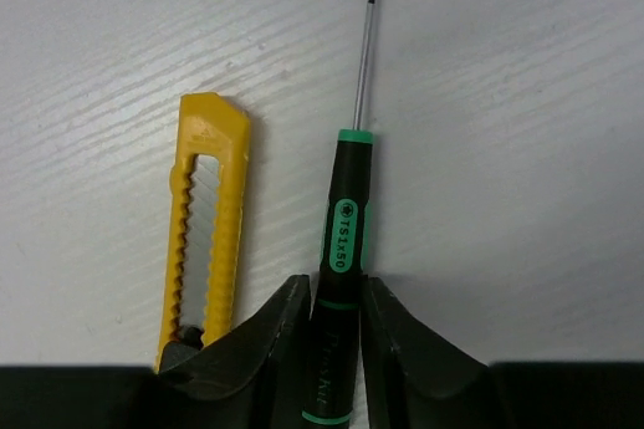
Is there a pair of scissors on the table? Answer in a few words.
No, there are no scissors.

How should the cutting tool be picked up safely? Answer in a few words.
By its handle, with the blade retracted.

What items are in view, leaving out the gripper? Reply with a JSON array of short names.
["yellow utility knife", "black and green screwdriver", "pale tabletop"]

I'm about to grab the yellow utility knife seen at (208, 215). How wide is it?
Around 22 millimeters, I'd say.

